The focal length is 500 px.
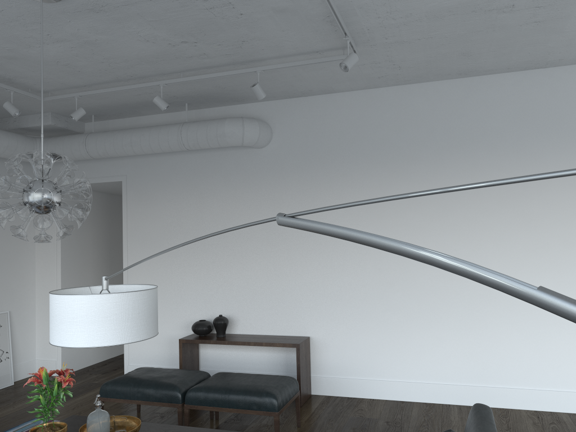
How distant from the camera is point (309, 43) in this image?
4.01 metres

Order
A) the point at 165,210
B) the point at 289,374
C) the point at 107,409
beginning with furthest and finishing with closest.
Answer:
1. the point at 165,210
2. the point at 289,374
3. the point at 107,409

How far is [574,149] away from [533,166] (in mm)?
378

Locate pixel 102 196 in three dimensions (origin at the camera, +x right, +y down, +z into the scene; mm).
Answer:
(-2703, -290, 7253)

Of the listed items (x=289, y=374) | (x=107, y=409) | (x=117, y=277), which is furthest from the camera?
(x=117, y=277)

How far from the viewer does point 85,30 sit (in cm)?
365

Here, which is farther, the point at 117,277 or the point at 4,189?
the point at 117,277

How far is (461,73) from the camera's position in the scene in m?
4.86

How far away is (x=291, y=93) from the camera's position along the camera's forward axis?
17.6 ft

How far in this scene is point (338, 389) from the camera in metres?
5.24

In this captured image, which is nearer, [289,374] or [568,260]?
[568,260]

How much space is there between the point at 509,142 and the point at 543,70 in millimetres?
738

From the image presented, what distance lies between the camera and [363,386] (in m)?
5.16

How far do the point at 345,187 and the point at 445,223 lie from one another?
1082mm

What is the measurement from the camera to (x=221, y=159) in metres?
5.78

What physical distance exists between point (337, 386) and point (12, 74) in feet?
14.3

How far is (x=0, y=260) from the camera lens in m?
6.04

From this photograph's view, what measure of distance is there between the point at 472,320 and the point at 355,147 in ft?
6.90

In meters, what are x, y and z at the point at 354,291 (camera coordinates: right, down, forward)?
(0.70, 0.79, 5.24)

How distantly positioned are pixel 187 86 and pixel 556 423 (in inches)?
182

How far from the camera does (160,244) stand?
5.98 m

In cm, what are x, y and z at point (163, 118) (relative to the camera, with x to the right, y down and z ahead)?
(-150, -118, 603)

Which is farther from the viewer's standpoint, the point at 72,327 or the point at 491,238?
the point at 491,238
